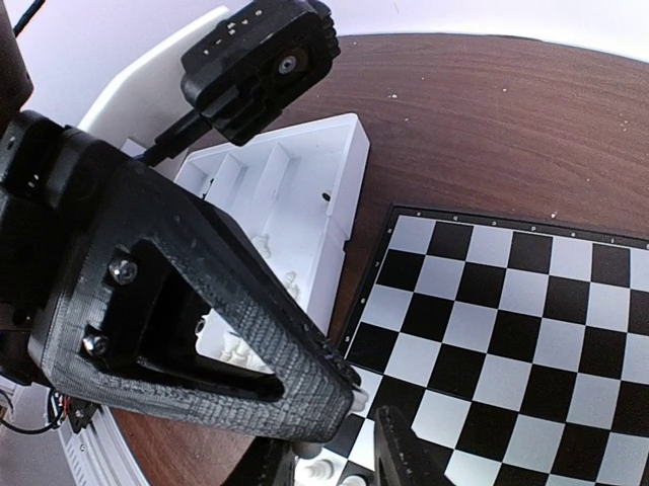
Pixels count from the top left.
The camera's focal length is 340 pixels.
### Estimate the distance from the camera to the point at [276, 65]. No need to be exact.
10 centimeters.

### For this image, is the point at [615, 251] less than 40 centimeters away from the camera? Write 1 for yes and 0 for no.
1

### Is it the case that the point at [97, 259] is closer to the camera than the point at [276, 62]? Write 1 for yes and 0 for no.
1

